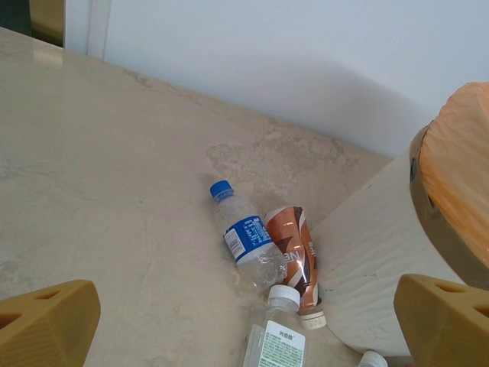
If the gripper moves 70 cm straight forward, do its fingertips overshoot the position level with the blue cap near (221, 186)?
yes
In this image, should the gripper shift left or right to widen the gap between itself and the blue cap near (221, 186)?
right
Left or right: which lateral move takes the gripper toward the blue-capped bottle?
right
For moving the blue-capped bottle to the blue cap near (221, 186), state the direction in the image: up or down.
up
